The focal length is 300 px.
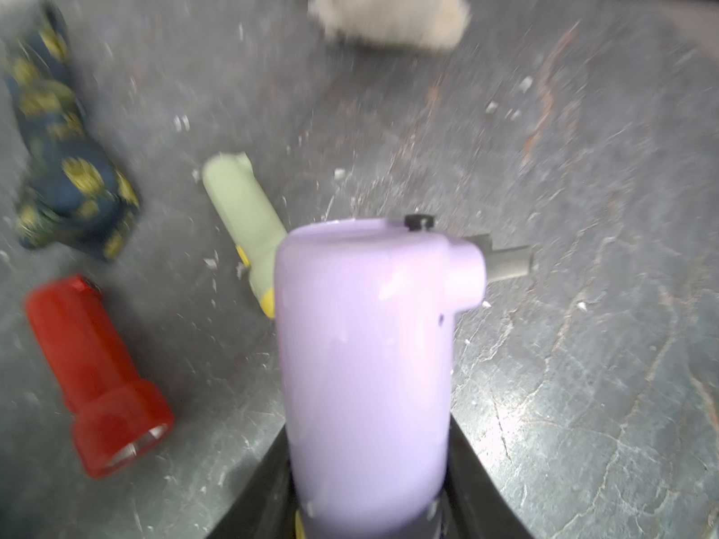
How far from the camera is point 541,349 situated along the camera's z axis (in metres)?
0.233

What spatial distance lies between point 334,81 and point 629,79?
0.298m

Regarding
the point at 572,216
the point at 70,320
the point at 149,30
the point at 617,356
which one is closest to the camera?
the point at 70,320

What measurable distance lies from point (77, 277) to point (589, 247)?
15.61 inches

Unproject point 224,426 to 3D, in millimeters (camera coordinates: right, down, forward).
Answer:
(-94, 102, 220)

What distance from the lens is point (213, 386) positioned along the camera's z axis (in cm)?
22.5

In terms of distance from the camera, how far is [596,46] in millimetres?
296

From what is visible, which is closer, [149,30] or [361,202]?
[361,202]

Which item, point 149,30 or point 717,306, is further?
point 149,30

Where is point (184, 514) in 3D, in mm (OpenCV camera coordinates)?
(-114, 150, 209)

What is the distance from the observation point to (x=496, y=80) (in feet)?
0.934

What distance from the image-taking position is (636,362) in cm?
23.3

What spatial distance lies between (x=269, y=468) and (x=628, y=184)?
34.8 cm

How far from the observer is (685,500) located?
0.214 metres

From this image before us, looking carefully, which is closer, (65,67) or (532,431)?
(532,431)

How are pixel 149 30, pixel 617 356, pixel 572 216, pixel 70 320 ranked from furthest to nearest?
1. pixel 149 30
2. pixel 572 216
3. pixel 617 356
4. pixel 70 320

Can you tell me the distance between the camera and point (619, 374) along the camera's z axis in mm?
231

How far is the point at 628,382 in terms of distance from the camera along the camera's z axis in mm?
230

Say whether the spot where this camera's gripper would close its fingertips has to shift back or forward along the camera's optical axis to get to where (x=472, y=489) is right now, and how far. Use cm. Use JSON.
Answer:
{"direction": "back", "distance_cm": 2.8}

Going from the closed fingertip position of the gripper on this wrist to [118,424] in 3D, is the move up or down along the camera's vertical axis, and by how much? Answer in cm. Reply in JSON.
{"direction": "down", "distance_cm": 3.9}

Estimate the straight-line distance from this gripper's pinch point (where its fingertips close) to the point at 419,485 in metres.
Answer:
0.031

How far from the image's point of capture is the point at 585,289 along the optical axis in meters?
0.244

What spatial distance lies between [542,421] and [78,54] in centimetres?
50.0

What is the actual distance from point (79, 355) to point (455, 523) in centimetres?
23.7

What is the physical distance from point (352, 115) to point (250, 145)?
0.312ft

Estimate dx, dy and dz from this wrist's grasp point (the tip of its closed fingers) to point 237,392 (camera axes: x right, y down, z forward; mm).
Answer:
(-91, 36, 127)

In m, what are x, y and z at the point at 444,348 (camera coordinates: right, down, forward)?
(0.019, 0.016, 0.065)
